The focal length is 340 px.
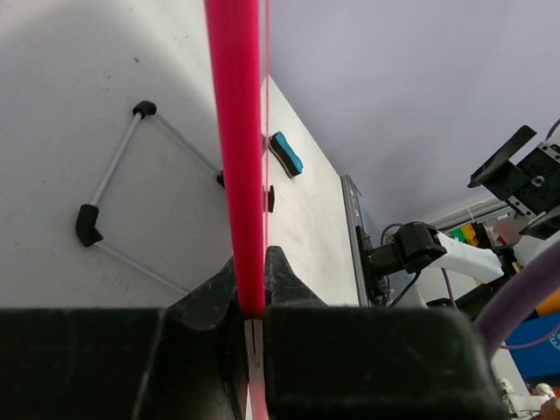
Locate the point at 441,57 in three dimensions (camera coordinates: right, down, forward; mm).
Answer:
(357, -332, 724)

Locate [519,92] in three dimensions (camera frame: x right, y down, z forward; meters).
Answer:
(0.555, -0.273, 0.766)

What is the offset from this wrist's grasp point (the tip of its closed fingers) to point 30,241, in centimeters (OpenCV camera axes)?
(-12.0, -0.2, 2.6)

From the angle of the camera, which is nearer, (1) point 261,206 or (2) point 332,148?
(1) point 261,206

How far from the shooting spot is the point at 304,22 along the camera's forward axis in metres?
0.687

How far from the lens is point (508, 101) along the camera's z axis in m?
0.782

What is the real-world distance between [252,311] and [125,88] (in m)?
0.272

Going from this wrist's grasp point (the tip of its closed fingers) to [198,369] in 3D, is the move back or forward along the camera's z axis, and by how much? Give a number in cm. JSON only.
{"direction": "back", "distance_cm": 9.7}

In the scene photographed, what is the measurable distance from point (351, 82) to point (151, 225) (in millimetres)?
650

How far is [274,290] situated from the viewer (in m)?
0.093

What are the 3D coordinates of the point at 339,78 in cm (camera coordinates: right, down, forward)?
(14.6, -30.0, 76.0)

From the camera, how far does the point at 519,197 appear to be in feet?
1.655

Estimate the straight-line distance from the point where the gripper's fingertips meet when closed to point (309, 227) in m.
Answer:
0.385

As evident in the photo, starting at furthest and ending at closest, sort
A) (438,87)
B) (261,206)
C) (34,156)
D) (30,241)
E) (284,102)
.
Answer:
(438,87) → (284,102) → (34,156) → (30,241) → (261,206)

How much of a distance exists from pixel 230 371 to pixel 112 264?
0.169m

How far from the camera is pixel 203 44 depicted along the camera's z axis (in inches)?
18.79

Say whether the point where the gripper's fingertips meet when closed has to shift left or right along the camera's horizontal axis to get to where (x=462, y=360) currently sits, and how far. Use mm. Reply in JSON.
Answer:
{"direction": "right", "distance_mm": 23}

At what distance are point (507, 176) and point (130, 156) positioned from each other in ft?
1.709

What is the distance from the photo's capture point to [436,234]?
67.7 cm

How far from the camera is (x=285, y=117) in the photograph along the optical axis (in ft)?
2.206

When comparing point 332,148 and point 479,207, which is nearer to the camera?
point 332,148

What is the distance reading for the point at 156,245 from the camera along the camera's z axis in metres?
0.248

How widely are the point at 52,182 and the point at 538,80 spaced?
940 millimetres

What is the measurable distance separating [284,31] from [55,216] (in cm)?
64.6

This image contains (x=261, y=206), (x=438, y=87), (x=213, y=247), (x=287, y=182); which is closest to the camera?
(x=261, y=206)

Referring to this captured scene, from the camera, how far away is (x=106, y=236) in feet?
0.706

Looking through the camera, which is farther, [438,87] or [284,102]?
[438,87]
